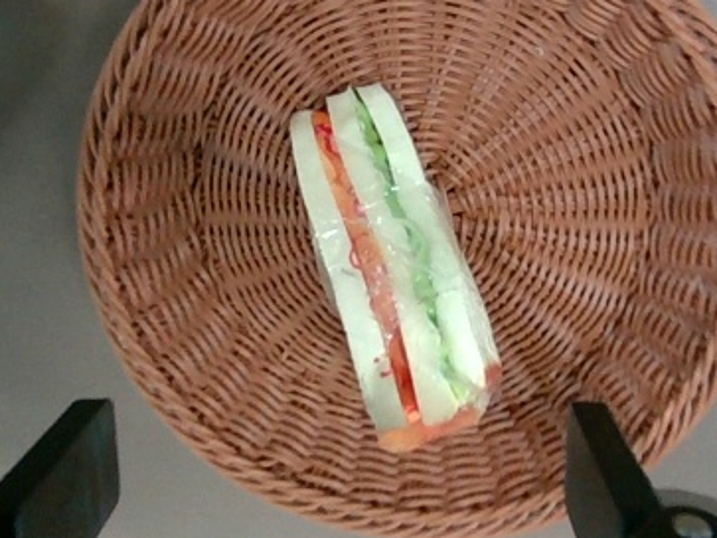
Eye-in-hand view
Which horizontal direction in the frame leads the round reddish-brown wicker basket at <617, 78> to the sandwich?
Left
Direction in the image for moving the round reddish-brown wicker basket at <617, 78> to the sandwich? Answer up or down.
Down
